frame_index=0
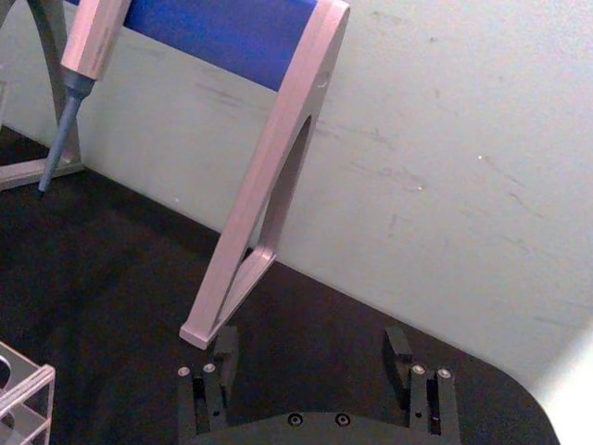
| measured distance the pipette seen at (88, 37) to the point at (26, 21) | 29.1 cm |
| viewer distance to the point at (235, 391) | 27.3 cm |
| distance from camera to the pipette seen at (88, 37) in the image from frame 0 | 25.5 cm |
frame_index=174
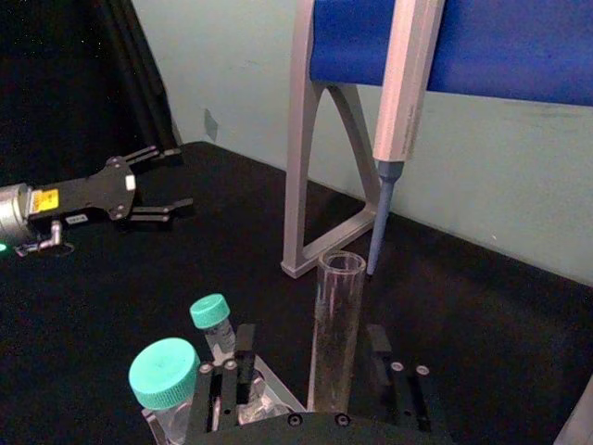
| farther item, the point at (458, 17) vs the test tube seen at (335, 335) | The point at (458, 17) |
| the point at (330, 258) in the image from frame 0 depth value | 43.2 cm |
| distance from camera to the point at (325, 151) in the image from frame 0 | 39.3 cm |
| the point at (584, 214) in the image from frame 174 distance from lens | 31.9 cm |
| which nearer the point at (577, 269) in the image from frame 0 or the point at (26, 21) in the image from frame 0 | The point at (577, 269) in the image from frame 0 |
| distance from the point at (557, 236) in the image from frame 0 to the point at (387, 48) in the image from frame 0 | 24.9 cm |
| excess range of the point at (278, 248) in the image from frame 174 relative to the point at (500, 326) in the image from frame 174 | 14.4 cm |
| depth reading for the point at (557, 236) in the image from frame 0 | 35.8 cm |
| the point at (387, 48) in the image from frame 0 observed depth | 34.6 cm |
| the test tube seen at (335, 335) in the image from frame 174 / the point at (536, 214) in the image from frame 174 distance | 30.2 cm |
